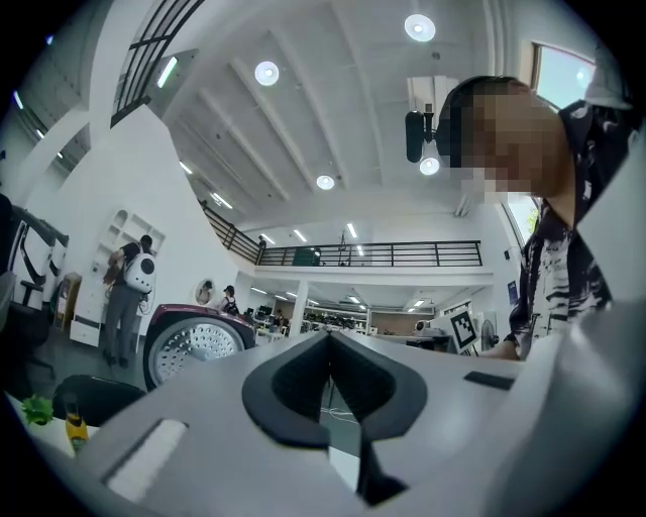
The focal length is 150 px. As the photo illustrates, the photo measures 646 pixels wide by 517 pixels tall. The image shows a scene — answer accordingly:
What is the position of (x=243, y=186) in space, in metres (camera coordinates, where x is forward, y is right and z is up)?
(6.082, -3.680, 3.184)

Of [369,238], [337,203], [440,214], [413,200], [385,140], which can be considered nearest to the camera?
[385,140]

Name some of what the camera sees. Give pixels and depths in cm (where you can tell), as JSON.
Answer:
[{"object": "backpack", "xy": [139, 274]}, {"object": "railed mezzanine", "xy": [373, 252], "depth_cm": 457.3}]

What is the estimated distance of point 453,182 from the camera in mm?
4295

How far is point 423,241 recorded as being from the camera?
4.037 metres

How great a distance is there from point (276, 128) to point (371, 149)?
3.170 meters

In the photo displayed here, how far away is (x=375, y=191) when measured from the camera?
5473mm

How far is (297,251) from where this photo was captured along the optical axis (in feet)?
18.410

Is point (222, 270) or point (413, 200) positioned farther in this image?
point (413, 200)

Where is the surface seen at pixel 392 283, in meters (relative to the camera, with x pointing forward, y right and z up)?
(3.740, 1.729, -0.690)

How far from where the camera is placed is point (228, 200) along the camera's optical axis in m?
6.765

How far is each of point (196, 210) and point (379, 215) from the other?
5.291 meters

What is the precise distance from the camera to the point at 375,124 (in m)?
3.366

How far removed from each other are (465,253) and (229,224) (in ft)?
24.876

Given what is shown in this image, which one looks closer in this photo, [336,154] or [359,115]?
[359,115]

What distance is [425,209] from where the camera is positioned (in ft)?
14.963

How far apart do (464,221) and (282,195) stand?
23.345 ft

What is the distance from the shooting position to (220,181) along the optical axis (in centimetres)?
588.0
